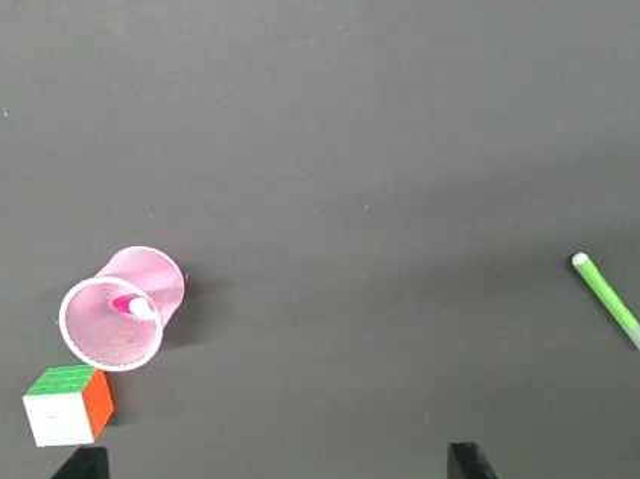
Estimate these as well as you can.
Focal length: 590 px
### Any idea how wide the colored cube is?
About 0.083 m, judging by the image.

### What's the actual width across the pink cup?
Close to 0.084 m.

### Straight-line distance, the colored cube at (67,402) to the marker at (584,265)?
Estimated: 0.522 m.

